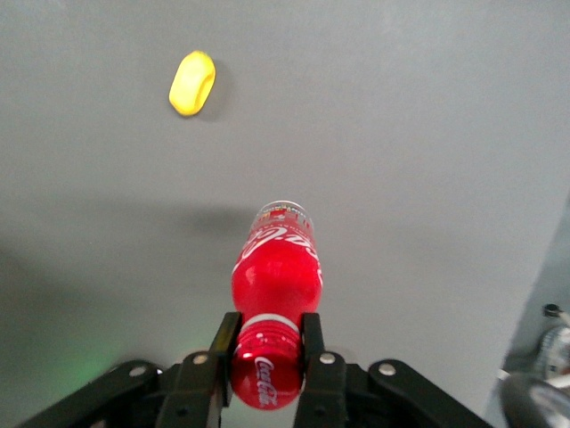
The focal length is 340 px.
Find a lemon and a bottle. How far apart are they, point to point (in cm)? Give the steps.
Lemon: at (193, 82), depth ≈ 43.3 cm
Bottle: at (274, 304), depth ≈ 14.8 cm
Offset across the image ≈ 23.6 cm
Depth offset = 43.3 - 14.8 = 28.5 cm
Straight-line distance = √(offset across the image² + depth offset²) = √(23.6² + 28.5²) = 37.0 cm
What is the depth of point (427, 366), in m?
0.64
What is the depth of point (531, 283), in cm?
59.4
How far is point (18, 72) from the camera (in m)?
0.46
